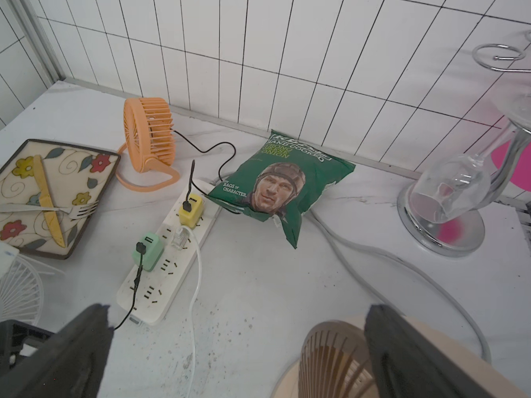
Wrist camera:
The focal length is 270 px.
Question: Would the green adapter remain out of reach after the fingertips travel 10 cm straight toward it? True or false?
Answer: True

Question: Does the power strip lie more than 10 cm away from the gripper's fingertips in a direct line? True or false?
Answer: True

